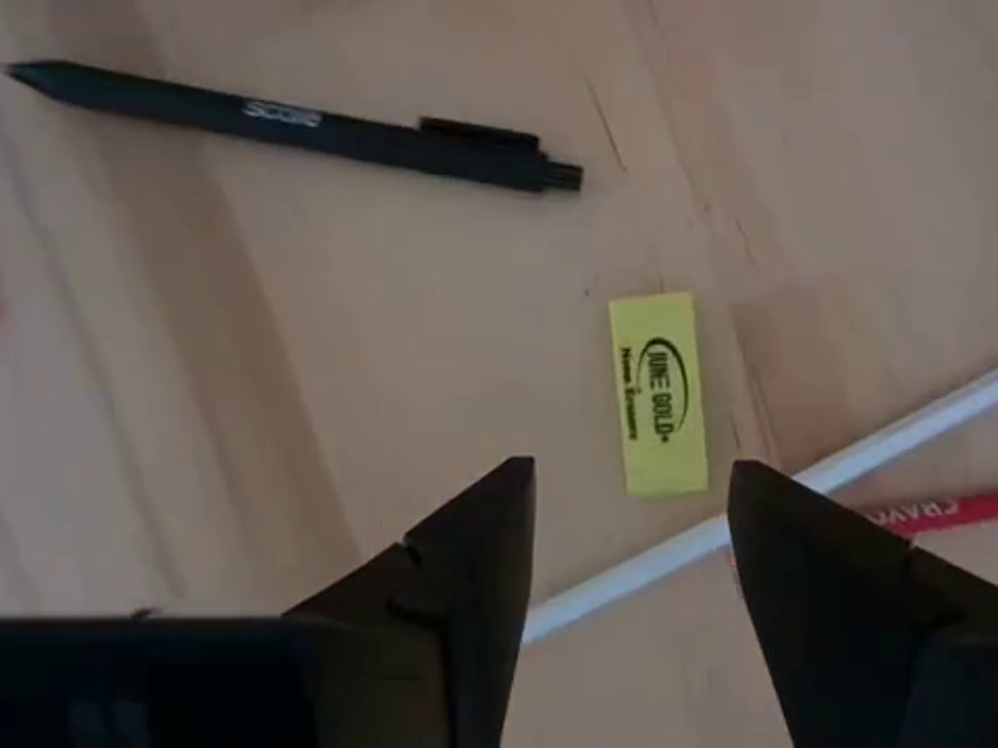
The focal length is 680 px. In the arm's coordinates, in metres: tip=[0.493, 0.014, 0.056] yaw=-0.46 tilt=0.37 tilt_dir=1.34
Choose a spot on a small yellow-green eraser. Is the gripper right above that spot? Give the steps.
Small yellow-green eraser: pixel (655, 356)
Going straight down, the gripper lands at: (647, 460)
Gap right in the picture ≈ 0.003 m
Gap up in the picture ≈ 0.025 m
Picture right, in the arm's axes = (cos(yaw), sin(yaw)) = (cos(-0.46), sin(-0.46)) = (0.896, -0.444)
Picture up, in the arm's axes = (-sin(yaw), cos(yaw)) = (0.444, 0.896)
Move = gap right · picture right + gap up · picture up = 0.003 · (0.896, -0.444) + 0.025 · (0.444, 0.896) = (0.014, 0.021) m
New position = tip + move = (0.493, 0.014) + (0.014, 0.021) = (0.507, 0.035) m
Length of the move = √(0.014² + 0.021²) = 0.025 m
Lined up (within 0.02 m)? 0.025 ≥ 0.02, so no
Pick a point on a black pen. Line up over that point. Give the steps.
Black pen: pixel (452, 148)
Going straight down, the gripper lands at: (647, 460)
Gap right in the picture ≈ -0.046 m
Gap up in the picture ≈ 0.075 m
Picture right, in the arm's axes = (cos(yaw), sin(yaw)) = (cos(-0.46), sin(-0.46)) = (0.896, -0.444)
Picture up, in the arm's axes = (-sin(yaw), cos(yaw)) = (0.444, 0.896)
Move = gap right · picture right + gap up · picture up = -0.046 · (0.896, -0.444) + 0.075 · (0.444, 0.896) = (-0.008, 0.088) m
New position = tip + move = (0.493, 0.014) + (-0.008, 0.088) = (0.485, 0.102) m
Length of the move = √((-0.008)² + 0.088²) = 0.088 m
Already lined up (within 0.02 m)? 0.088 ≥ 0.02, so no
